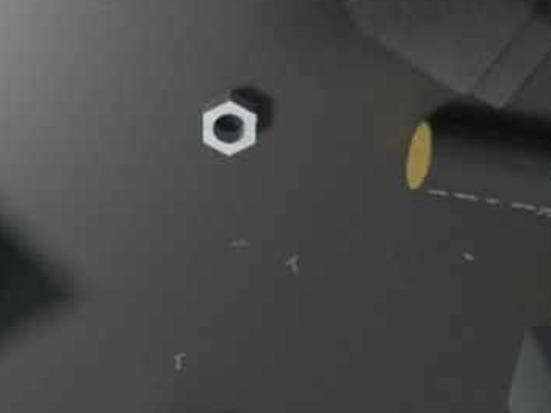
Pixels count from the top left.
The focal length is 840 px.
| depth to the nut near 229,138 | 21.1 centimetres |
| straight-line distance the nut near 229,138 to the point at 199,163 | 1.3 centimetres |
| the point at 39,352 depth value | 24.9 centimetres |
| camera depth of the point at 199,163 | 21.9 centimetres |
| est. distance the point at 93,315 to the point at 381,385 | 8.9 centimetres |
